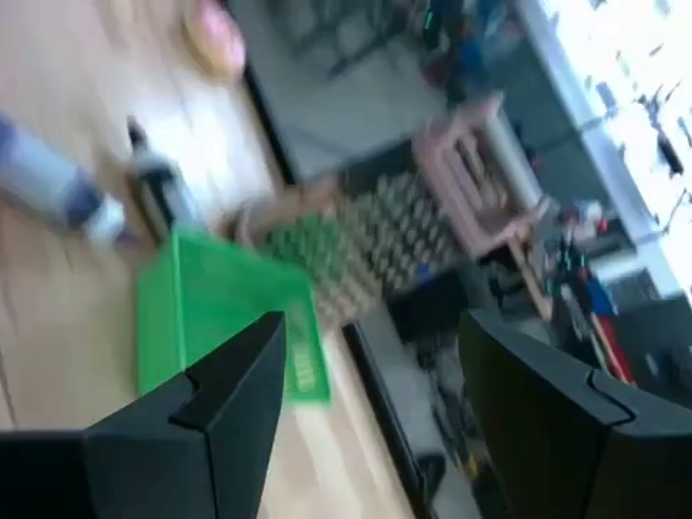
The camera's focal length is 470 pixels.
Query: How far is the spot at x=299, y=74 from me, looking through this camera? A rough figure will do.
Result: 324 centimeters
Query: Please estimate how far the spot at x=124, y=143 lies from the spot at x=499, y=420. A rough figure will do.
Result: 37 centimeters
Query: Which one is deeper in the image, the spot at x=95, y=313 or the spot at x=124, y=143?
Result: The spot at x=124, y=143
